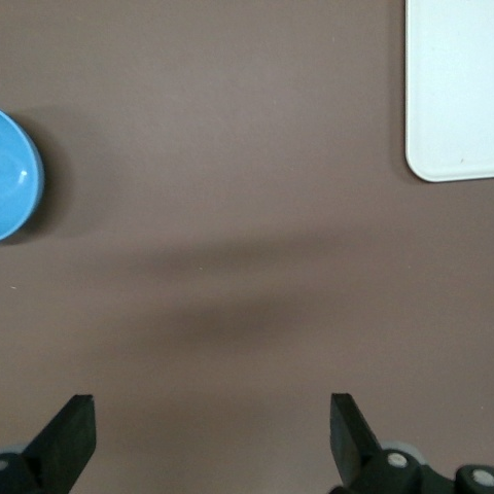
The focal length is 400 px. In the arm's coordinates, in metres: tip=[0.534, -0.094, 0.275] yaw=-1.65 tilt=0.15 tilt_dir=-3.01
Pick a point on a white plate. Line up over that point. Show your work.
White plate: pixel (486, 59)
Spot straight below the gripper: (221, 249)
Gap right in the picture ~ 0.279 m
Gap up in the picture ~ 0.192 m
Picture right, in the arm's axes = (cos(yaw), sin(yaw)) = (cos(-1.65), sin(-1.65)) = (-0.079, -0.997)
Picture up, in the arm's axes = (-sin(yaw), cos(yaw)) = (0.997, -0.079)
Move = gap right * picture right + gap up * picture up = 0.279 * (-0.079, -0.997) + 0.192 * (0.997, -0.079) = (0.169, -0.293) m
Goal = tip + move = (0.534, -0.094) + (0.169, -0.293) = (0.703, -0.387) m
Length of the move = sqrt(0.169**2 + (-0.293)**2) = 0.338 m
Lined up before the move (within 0.02 m)? 0.338 >= 0.02, so no
